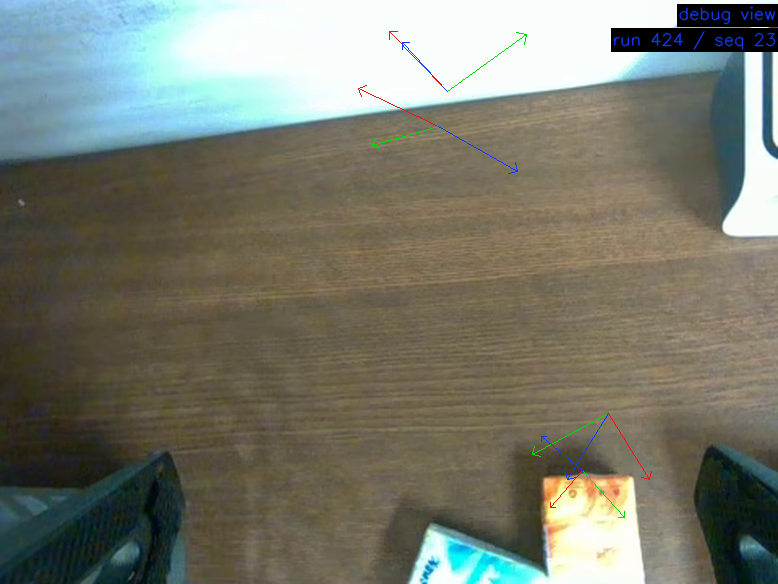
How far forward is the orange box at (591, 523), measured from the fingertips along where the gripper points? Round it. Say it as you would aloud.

Six inches

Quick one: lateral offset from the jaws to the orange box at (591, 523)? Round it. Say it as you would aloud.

Three inches to the right

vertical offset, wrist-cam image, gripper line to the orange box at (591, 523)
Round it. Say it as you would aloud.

Seven inches down

